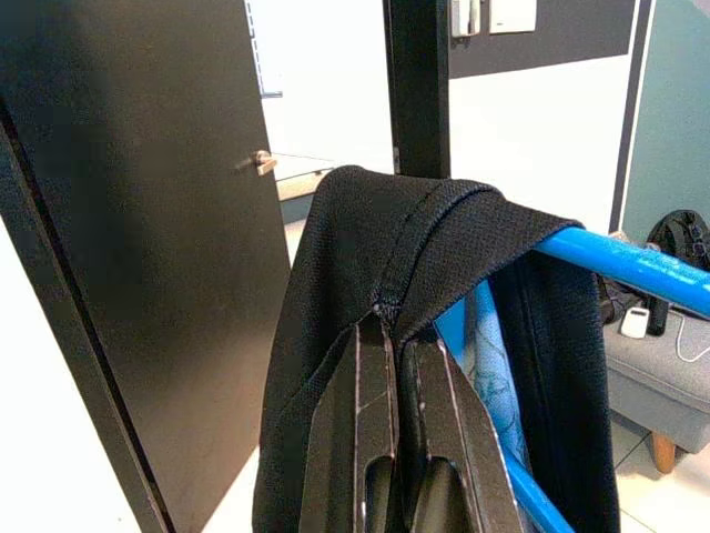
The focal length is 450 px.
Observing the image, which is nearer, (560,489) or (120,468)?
(560,489)

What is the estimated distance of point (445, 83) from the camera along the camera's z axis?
3.183ft

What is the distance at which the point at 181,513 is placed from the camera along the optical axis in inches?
39.77

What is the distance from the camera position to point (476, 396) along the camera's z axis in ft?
0.25

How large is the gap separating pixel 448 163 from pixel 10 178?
80.9 centimetres

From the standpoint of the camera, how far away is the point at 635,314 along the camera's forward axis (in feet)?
3.66

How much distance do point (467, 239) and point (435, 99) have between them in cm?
97.2

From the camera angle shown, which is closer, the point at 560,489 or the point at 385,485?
the point at 385,485

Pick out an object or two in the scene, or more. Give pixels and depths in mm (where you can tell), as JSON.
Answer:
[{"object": "dark door", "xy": [145, 279]}, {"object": "blue bar", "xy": [621, 268], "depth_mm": 88}, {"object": "metal handle", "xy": [263, 163], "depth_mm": 1313}, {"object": "black garment", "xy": [444, 233], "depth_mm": 95}]

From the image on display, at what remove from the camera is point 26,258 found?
64.7 cm

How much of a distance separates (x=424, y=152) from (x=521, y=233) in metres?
1.00

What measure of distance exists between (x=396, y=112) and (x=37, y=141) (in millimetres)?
724

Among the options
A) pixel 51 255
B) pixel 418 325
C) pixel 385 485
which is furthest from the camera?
pixel 51 255

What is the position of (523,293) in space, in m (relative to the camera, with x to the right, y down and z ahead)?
(0.039, 0.007, 0.107)

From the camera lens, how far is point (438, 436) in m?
0.07

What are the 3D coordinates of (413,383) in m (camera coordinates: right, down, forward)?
(0.010, 0.021, 0.079)

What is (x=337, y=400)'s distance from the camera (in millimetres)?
77

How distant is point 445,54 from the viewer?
0.95 m
